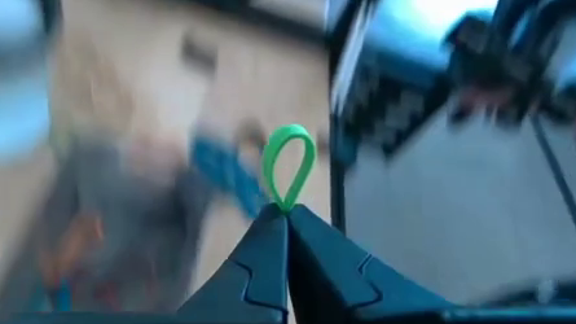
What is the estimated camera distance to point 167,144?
1.639ft

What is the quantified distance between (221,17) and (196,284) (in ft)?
1.484

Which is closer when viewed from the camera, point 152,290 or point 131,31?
point 152,290

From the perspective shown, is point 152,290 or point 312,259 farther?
point 152,290

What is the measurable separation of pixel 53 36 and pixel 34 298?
22.7cm

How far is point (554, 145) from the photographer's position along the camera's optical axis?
275.6 centimetres

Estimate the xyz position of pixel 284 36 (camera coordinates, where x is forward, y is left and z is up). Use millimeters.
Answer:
(715, 8, 215)

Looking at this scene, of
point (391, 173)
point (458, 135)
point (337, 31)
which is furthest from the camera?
point (458, 135)

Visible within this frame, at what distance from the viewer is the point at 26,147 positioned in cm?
41.8

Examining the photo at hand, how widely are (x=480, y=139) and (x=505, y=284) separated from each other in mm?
889

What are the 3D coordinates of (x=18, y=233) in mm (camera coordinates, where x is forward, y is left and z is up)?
(373, 256, -69)

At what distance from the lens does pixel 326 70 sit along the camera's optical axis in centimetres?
71.8

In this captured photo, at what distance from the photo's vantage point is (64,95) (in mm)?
481

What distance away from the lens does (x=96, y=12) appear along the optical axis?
585 mm

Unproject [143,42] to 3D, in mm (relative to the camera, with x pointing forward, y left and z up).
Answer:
(587, 212, 175)

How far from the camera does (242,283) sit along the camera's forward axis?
0.066 metres

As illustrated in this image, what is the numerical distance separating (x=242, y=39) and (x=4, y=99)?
16.16 inches

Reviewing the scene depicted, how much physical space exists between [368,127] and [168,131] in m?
0.454

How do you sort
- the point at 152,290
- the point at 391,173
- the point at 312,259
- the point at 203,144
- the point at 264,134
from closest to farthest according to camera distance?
the point at 312,259, the point at 152,290, the point at 203,144, the point at 264,134, the point at 391,173

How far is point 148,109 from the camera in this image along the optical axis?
20.45 inches

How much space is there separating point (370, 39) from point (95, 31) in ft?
1.381

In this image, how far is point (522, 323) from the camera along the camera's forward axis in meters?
0.038

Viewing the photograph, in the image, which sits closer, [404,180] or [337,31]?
[337,31]
